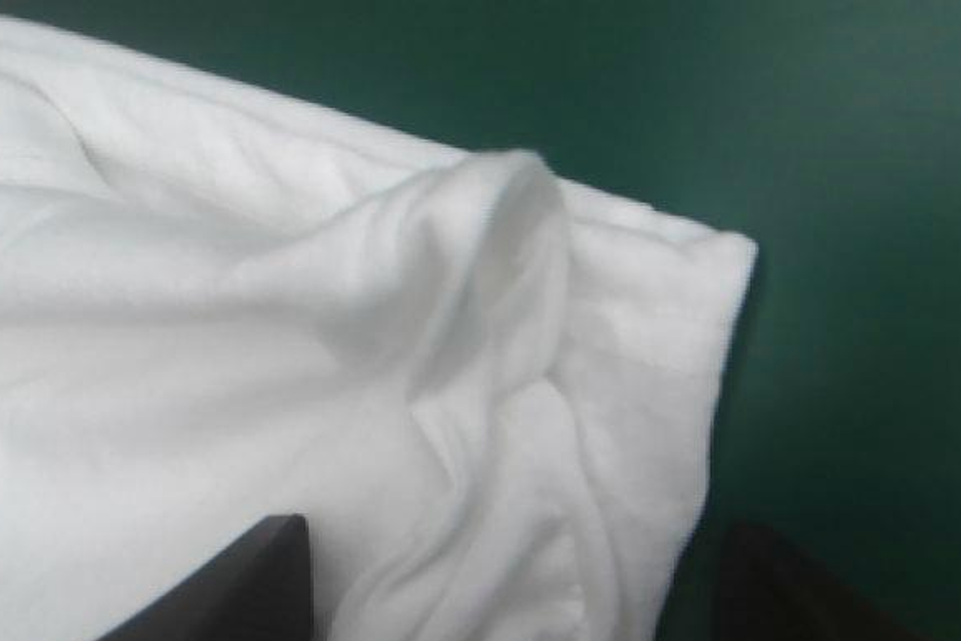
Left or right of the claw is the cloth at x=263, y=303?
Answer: For the cloth, it's left.
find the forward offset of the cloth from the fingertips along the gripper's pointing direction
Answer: Looks like 1.9 cm.
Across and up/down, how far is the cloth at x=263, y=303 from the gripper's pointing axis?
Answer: Move 3.9 cm to the left and 3.7 cm up.
